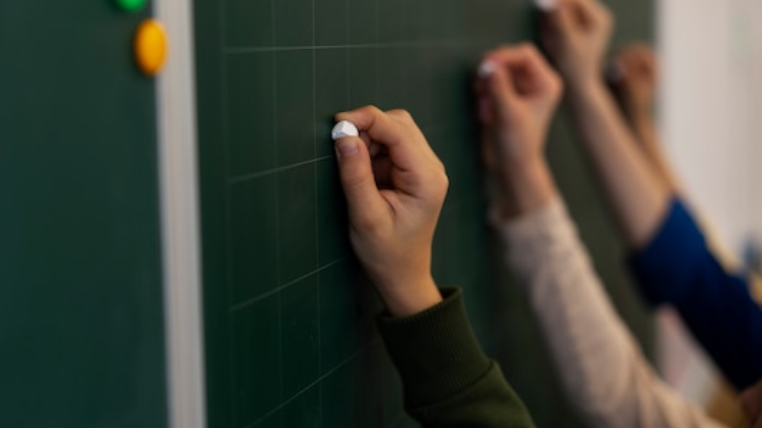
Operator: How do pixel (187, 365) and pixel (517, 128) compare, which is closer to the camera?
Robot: Pixel (187, 365).
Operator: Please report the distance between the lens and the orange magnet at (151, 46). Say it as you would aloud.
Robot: Eighty-three centimetres.
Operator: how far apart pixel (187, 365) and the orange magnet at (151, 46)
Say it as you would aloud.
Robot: Eighteen centimetres.
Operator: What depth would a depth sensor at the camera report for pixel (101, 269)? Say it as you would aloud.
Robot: Eighty-three centimetres.
